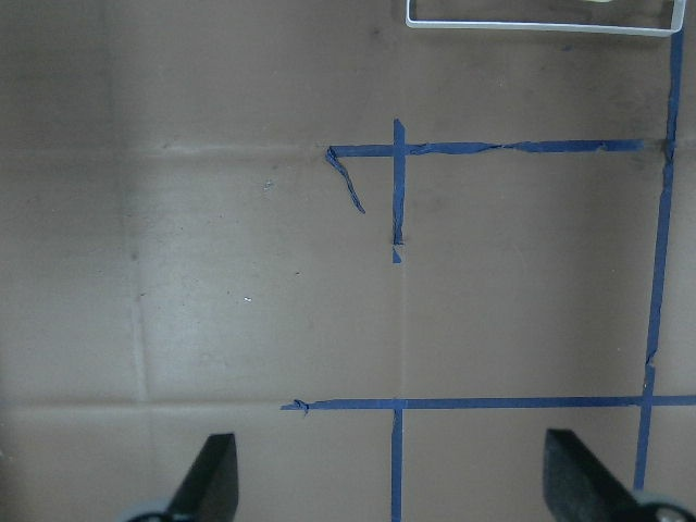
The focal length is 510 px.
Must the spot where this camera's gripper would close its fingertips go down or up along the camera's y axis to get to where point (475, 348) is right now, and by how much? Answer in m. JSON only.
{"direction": "down", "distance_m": 0.025}

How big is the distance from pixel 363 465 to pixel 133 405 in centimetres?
23.4

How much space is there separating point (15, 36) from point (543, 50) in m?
0.455

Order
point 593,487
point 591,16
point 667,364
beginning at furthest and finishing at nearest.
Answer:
point 667,364, point 591,16, point 593,487

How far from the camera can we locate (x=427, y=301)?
1.546 ft

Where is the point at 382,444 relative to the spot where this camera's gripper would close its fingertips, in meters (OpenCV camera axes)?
(0.020, 0.122, 0.337)

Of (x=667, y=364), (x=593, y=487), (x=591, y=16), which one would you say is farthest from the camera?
(x=667, y=364)

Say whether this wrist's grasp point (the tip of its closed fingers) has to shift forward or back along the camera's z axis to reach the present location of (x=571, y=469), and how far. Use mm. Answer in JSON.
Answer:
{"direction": "back", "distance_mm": 33}

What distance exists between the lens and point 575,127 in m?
0.442

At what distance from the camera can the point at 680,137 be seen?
1.449 ft

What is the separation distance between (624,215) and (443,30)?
0.754ft

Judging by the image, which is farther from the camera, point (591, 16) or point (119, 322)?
point (119, 322)

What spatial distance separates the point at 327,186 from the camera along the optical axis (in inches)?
17.89

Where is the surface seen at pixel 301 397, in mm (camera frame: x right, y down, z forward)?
(-47, 132, 490)

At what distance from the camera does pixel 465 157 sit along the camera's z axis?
1.469 feet

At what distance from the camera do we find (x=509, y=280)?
467 mm

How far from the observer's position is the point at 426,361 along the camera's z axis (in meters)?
0.481

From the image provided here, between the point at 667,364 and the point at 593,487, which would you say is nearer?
the point at 593,487

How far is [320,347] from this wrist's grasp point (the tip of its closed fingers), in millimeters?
324

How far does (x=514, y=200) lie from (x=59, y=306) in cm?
43.5

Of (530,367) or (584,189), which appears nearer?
(584,189)

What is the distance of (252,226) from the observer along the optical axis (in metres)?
0.462

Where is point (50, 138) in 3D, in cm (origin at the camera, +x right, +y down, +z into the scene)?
(-26.8, -10.9, 45.0)

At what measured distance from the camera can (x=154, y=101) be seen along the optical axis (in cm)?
44.3

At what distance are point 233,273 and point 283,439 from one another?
0.565 feet

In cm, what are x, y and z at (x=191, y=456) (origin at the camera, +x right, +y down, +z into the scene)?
(-15.8, 19.4, 50.3)

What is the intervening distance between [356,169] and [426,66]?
10.6cm
